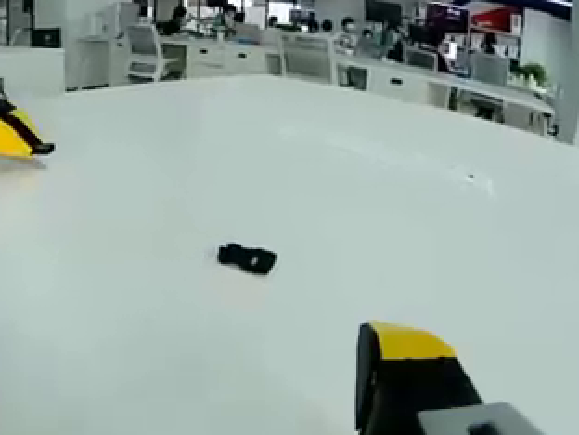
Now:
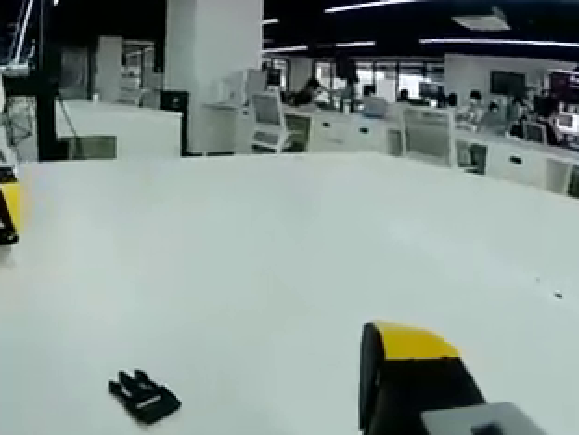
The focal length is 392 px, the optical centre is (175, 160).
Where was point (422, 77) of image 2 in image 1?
[292, 4]
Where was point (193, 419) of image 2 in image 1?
[289, 261]
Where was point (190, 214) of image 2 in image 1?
[156, 132]
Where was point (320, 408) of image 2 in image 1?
[355, 241]
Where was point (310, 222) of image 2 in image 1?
[258, 130]
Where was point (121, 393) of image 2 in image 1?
[232, 258]
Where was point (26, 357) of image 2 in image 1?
[133, 258]
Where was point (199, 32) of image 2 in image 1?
out of view
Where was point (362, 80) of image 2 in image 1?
[234, 9]
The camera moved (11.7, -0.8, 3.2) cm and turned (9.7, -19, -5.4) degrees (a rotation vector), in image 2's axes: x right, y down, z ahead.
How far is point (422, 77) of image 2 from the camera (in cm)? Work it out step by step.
Same point in image 1: (292, 4)
Lens distortion: too large to triangulate
Estimated depth ≈ 451.2 cm
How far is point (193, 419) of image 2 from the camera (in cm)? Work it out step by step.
Same point in image 1: (289, 261)
Lens distortion: too large to triangulate
Estimated depth ≈ 13.9 cm
